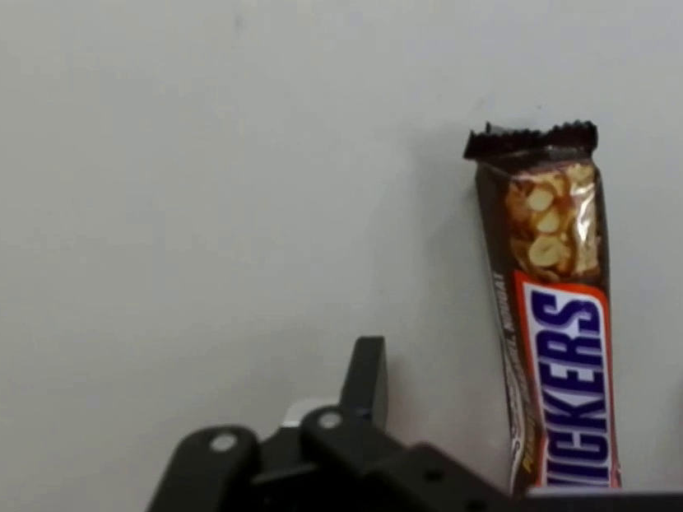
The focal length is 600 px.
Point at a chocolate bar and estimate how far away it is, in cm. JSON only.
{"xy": [540, 194], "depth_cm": 14.5}
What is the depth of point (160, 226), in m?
0.160
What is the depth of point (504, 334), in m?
0.165
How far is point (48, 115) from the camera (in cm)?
14.9
